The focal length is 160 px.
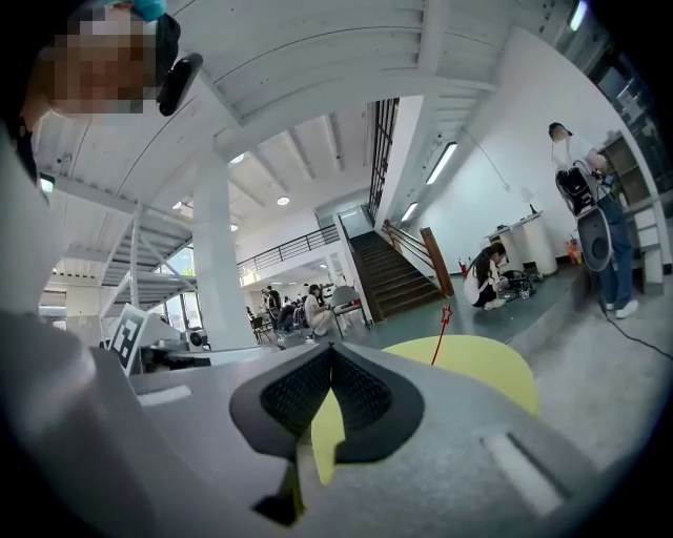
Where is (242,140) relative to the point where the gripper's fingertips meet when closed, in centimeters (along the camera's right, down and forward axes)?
(-86.1, -122.4, 100.5)

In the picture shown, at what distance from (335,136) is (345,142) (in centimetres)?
52.9

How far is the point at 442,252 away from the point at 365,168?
5422mm

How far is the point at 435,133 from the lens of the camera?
5.935 feet

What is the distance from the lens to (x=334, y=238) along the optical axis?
6.97 meters

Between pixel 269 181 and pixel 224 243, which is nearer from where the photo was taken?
pixel 224 243

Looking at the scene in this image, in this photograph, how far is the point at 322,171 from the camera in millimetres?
6721

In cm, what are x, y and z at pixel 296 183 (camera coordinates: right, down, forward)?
(-191.6, -398.7, 699.4)

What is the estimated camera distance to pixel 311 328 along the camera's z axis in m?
2.84

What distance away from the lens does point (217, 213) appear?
1.02 metres

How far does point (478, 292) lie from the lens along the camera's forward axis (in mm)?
1247

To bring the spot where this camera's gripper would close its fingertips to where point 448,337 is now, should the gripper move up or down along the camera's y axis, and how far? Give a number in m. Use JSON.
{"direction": "down", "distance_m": 0.225}

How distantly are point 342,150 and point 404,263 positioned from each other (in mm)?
5299

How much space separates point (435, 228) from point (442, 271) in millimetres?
2218

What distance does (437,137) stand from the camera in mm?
1883

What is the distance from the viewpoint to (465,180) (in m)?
2.26

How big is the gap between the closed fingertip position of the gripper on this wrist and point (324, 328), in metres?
2.97

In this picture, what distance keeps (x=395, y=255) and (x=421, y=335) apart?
9.400 feet

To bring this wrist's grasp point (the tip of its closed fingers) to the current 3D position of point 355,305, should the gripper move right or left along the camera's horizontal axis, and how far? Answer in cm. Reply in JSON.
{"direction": "right", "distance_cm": 31.7}

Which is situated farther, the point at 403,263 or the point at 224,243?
the point at 403,263

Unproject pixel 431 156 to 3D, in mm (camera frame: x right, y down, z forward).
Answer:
(1801, -2072, 2352)

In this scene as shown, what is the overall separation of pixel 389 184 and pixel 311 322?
10.743 feet

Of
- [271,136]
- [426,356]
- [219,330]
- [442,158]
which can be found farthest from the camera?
[442,158]

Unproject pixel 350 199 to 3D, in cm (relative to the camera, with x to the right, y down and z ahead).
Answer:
(72.5, -327.4, 736.3)

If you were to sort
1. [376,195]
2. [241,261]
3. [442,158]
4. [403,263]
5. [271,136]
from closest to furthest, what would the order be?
[271,136] < [442,158] < [403,263] < [376,195] < [241,261]

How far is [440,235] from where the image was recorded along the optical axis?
3.85 metres
